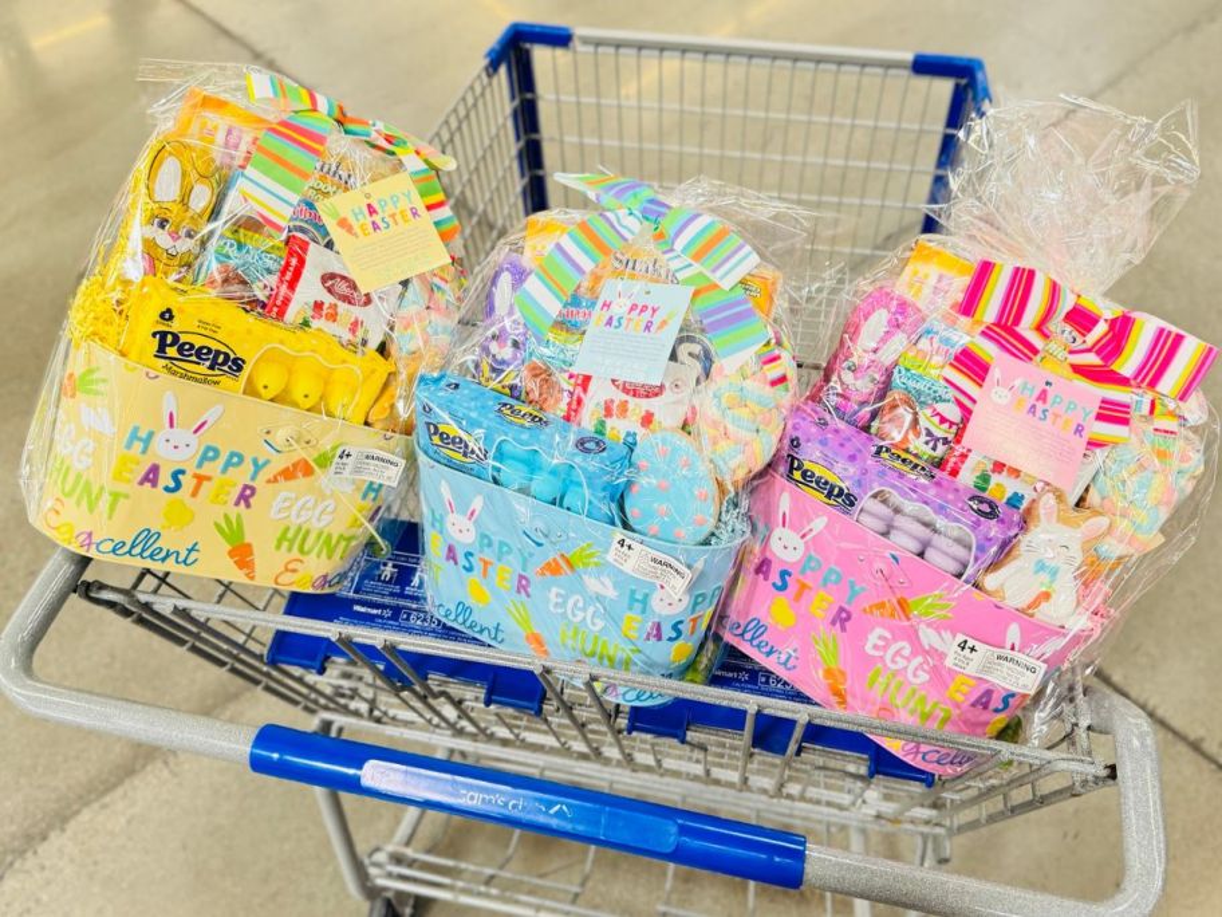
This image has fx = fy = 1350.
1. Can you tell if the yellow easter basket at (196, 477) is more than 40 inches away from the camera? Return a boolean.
False
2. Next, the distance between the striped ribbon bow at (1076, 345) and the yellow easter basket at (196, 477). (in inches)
About 20.7 inches.
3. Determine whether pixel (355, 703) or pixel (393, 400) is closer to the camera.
Pixel (393, 400).
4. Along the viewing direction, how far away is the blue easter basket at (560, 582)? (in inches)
About 31.2 inches.
